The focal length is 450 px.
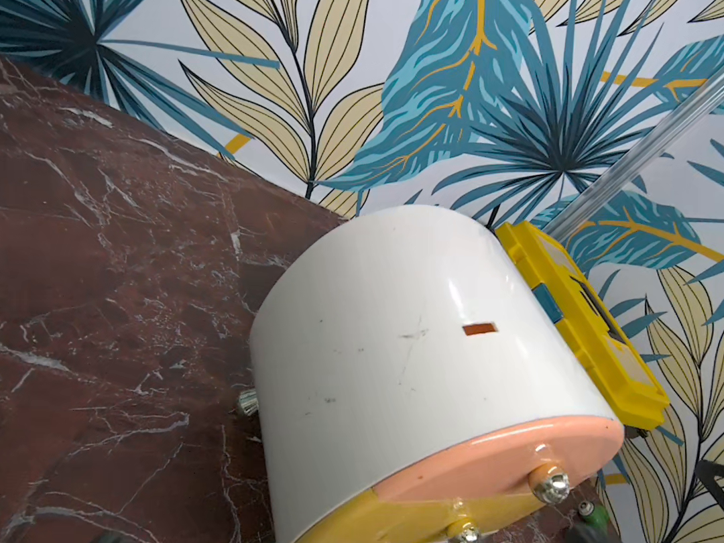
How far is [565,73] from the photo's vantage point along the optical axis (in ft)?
2.525

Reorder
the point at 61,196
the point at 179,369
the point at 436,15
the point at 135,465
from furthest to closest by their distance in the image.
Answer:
the point at 436,15, the point at 61,196, the point at 179,369, the point at 135,465

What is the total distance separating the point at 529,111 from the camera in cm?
80.4

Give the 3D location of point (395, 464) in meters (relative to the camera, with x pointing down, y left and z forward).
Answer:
(0.092, -0.017, 0.225)

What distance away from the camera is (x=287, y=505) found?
0.262 meters

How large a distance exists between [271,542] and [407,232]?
0.256 m

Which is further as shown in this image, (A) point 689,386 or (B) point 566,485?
(A) point 689,386

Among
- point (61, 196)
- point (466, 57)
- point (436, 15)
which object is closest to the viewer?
point (61, 196)

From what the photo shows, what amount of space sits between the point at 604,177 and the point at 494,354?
33.26 inches

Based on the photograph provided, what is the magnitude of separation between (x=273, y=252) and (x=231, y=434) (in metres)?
0.260

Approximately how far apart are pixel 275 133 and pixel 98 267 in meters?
0.359

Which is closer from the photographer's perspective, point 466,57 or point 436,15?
point 436,15

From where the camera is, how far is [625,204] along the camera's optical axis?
0.927 m

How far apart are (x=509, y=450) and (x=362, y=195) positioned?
0.634m

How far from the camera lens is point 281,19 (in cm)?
59.4

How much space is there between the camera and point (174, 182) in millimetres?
563

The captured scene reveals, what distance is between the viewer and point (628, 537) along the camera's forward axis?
0.765 m

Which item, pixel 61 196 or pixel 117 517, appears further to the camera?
pixel 61 196

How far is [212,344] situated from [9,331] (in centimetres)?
16.4

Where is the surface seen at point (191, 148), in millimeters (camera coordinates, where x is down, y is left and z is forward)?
(-159, 238, 626)

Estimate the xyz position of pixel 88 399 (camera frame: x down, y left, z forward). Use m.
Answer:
(0.092, 0.209, 0.335)

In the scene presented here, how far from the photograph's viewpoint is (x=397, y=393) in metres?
0.243

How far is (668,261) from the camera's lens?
835 millimetres
